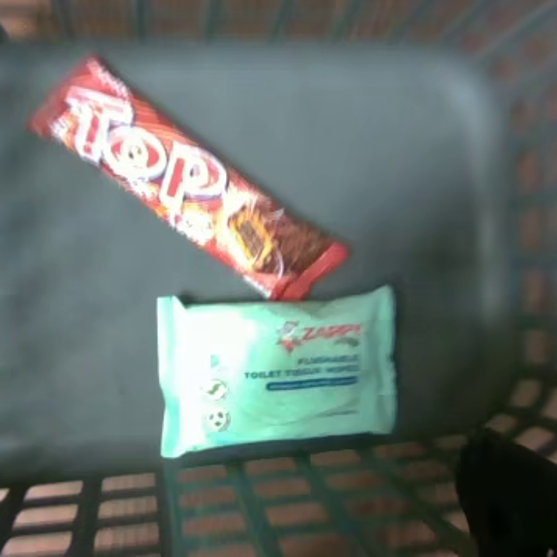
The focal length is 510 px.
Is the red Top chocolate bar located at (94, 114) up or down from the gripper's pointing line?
Up
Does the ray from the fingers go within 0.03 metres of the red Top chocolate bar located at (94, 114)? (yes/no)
No
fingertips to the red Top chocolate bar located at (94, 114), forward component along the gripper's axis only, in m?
0.201 metres
